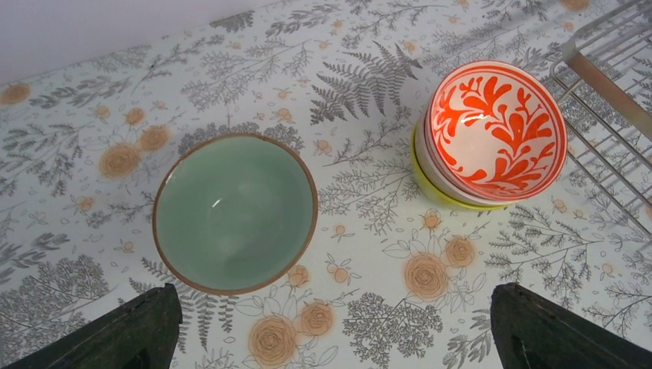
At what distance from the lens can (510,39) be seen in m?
0.423

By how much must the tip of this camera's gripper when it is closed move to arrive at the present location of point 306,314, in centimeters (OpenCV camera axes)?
(-2.0, 7.9, 19.3)

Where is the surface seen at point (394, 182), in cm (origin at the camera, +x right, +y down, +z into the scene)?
(6.8, -0.1, 33.9)

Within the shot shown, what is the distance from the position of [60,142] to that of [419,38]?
429 mm

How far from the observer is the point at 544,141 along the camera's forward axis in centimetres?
27.5

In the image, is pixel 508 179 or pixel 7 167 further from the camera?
pixel 7 167

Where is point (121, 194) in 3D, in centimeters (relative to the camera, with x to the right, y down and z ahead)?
(-20.4, 1.1, 32.7)

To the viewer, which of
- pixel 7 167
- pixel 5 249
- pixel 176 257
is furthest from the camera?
pixel 7 167

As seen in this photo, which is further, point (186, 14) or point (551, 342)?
point (186, 14)

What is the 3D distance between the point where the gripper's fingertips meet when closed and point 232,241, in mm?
197

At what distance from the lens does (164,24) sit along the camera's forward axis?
39.9cm

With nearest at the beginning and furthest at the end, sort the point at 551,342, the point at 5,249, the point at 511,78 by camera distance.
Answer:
the point at 551,342
the point at 511,78
the point at 5,249

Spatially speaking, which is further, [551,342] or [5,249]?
[5,249]

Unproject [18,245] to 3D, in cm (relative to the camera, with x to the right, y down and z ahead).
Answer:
(-28.6, 5.7, 30.5)

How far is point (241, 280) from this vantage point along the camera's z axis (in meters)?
0.234

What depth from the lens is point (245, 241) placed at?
0.276m

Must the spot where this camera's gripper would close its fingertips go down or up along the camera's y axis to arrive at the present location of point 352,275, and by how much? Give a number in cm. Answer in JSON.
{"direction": "down", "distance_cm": 4.9}

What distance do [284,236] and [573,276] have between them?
270 millimetres

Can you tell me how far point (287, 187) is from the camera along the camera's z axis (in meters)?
0.265

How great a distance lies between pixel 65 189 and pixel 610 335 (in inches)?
16.21

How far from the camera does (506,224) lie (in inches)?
12.75

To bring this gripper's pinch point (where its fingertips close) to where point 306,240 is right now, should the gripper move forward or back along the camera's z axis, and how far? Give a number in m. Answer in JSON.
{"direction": "forward", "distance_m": 0.136}

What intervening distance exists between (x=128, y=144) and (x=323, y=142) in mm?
207

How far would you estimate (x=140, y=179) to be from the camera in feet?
1.097

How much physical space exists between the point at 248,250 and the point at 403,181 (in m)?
0.167

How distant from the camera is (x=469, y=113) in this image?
30.2cm

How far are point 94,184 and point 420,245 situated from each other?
1.075 feet
